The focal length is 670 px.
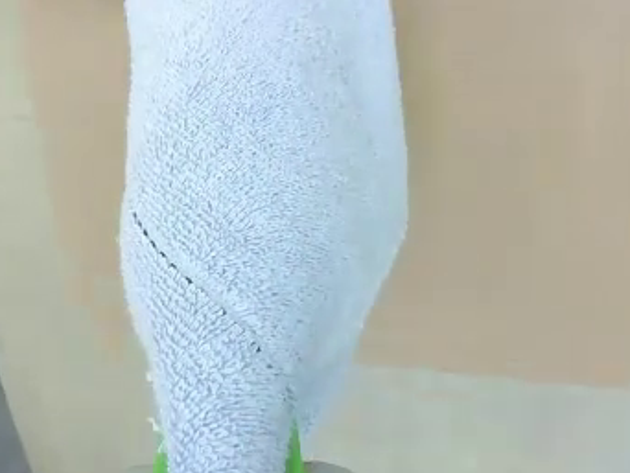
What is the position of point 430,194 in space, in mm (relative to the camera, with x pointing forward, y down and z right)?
(534, -34, 93)

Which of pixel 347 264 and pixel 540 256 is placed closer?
pixel 347 264

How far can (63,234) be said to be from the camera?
0.638 metres

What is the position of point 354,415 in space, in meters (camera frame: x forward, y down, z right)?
(1.730, 0.471, 0.113)

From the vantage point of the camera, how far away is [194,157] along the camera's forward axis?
13.3cm

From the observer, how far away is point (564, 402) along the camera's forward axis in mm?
1555

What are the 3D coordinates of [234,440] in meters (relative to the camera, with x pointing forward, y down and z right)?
(0.114, 0.036, -0.014)

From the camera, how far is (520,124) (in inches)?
19.41

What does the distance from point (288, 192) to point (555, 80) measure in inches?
15.74

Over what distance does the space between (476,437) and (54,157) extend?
1.392m

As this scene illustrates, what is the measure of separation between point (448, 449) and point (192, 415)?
67.71 inches

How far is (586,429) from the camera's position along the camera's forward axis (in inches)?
62.12

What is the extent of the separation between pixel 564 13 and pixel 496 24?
0.173 feet

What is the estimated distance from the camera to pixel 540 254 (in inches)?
20.95

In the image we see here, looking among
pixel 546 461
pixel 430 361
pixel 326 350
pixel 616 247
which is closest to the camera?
pixel 326 350

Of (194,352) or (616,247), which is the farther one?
(616,247)

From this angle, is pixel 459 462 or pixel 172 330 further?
pixel 459 462

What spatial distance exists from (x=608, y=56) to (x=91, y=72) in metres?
0.430

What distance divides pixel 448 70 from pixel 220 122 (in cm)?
38.8

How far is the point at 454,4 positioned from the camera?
46.9 cm

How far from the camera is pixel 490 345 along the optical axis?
57.7 centimetres

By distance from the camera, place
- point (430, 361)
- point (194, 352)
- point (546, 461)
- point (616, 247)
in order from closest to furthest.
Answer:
point (194, 352)
point (616, 247)
point (430, 361)
point (546, 461)

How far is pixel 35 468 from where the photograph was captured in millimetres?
2236
